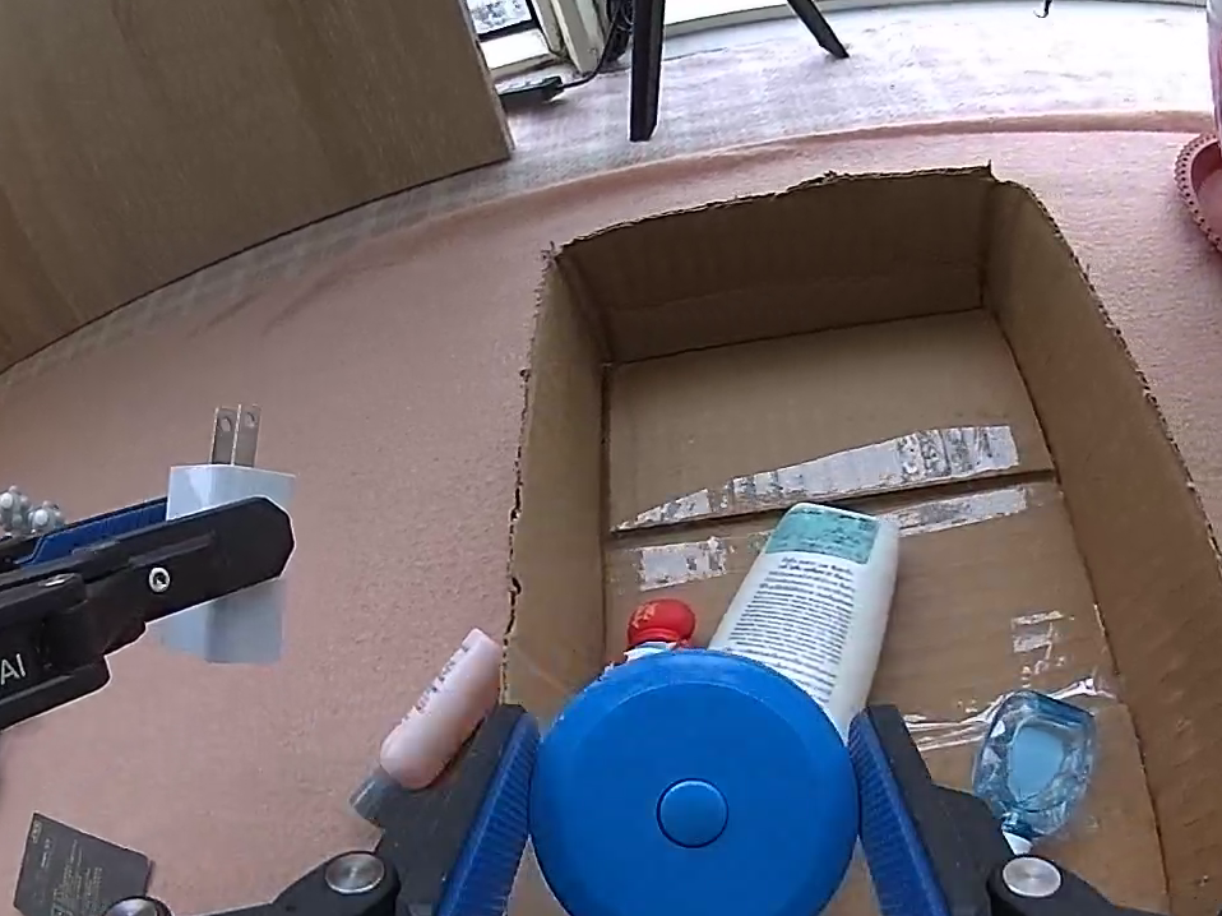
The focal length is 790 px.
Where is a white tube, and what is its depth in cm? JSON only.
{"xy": [808, 606], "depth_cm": 21.0}
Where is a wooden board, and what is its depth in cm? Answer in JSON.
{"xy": [149, 19], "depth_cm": 31.8}
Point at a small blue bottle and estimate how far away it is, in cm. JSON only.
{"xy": [1037, 759], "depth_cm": 18.4}
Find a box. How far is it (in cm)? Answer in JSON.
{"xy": [558, 402], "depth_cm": 24.6}
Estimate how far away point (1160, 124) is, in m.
0.337
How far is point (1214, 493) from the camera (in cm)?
23.1
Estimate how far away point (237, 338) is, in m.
0.391
